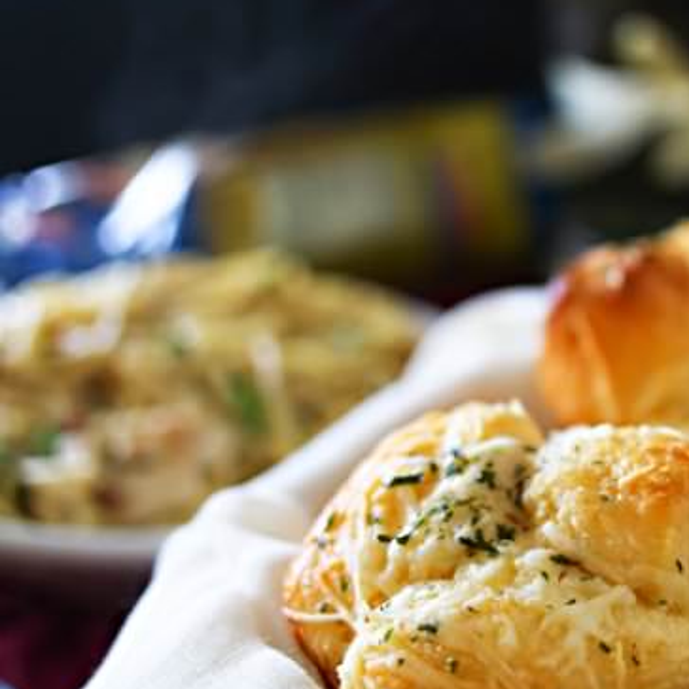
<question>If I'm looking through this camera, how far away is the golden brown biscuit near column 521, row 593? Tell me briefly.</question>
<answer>About 0.351 m from the camera.</answer>
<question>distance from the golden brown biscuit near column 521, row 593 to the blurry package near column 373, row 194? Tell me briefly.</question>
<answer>Just about 0.313 m.</answer>
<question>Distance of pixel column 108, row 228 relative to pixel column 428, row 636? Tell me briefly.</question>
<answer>About 0.324 m, straight-line.</answer>
